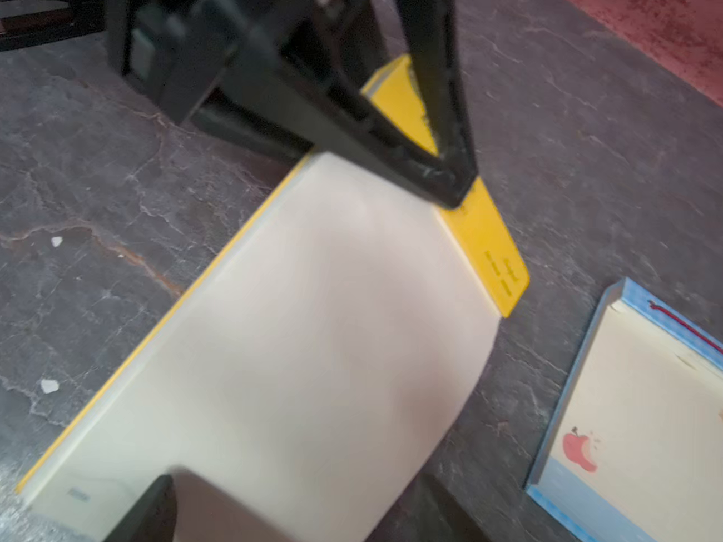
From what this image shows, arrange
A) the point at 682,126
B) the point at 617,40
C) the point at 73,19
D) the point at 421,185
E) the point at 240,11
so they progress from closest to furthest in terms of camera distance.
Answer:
the point at 240,11
the point at 421,185
the point at 73,19
the point at 682,126
the point at 617,40

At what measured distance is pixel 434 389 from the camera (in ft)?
0.413

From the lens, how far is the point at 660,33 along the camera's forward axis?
1.565ft

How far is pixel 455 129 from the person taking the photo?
4.62 inches

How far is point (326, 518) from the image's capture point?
10.3 centimetres

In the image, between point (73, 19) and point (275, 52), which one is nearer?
point (275, 52)

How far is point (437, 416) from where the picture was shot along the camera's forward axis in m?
0.127

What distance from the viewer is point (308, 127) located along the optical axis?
0.085m

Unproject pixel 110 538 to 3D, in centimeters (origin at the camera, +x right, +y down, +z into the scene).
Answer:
(-4.9, 4.9, 6.3)

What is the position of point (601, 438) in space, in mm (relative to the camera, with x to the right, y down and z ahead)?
(128, 86, 232)

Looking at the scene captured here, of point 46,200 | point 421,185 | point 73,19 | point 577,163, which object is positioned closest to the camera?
point 421,185

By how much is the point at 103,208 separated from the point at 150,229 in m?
0.032

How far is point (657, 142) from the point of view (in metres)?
0.393

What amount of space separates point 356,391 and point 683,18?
547mm

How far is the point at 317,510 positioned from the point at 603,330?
22.9 centimetres

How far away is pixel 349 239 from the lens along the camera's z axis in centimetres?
10.4

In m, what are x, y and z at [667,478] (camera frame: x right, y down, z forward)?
(0.160, 0.105, 0.233)

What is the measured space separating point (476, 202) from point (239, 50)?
0.298ft

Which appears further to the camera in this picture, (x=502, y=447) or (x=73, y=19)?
(x=73, y=19)

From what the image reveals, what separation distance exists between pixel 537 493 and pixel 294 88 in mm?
221

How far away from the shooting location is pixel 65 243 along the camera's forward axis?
190mm

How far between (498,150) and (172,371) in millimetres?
313
